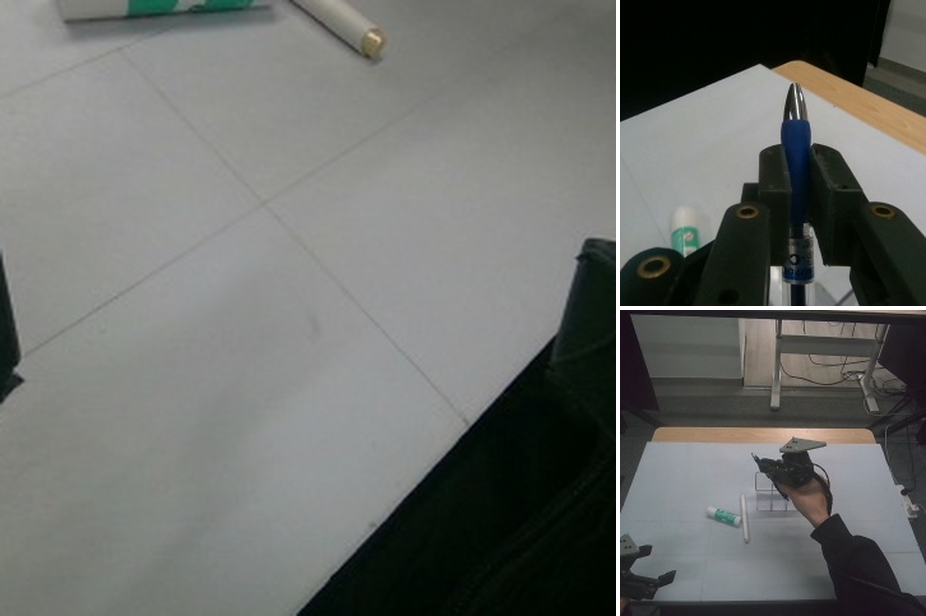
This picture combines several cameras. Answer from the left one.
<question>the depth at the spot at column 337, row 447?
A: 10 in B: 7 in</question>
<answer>B</answer>
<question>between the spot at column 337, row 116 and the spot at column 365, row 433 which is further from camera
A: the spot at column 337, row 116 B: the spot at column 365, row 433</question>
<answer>A</answer>
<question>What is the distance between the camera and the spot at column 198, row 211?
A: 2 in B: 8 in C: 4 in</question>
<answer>B</answer>
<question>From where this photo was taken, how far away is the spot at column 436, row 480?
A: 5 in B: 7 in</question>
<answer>B</answer>
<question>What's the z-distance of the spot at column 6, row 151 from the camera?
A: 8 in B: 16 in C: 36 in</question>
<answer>A</answer>
